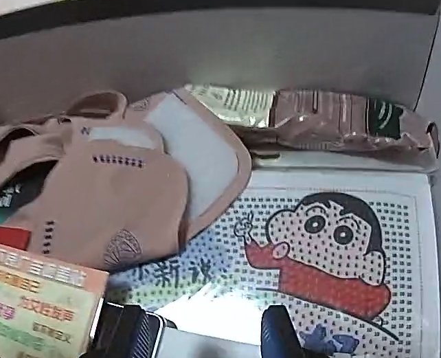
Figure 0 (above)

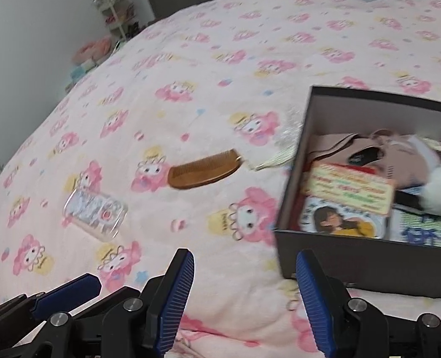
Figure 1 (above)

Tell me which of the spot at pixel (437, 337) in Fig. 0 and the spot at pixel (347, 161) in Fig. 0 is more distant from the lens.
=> spot at pixel (347, 161) in Fig. 0
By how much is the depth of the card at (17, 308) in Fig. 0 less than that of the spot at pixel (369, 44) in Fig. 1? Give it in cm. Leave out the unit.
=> 38.8
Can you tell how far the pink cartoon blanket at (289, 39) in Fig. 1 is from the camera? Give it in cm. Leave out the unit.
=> 65.8
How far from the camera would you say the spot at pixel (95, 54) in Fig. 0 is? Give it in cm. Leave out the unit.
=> 21.2
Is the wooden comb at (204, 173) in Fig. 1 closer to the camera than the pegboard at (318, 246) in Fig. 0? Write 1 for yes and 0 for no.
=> 0
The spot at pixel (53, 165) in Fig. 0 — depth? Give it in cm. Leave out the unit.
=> 21.2
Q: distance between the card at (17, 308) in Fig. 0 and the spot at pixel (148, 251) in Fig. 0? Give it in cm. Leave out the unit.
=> 6.6
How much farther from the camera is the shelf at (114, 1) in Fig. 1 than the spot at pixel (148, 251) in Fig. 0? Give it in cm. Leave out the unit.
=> 167.7
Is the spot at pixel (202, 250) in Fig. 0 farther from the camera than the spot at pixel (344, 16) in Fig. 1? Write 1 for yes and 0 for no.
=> 0
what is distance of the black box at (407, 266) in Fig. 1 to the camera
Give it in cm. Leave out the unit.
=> 17.6
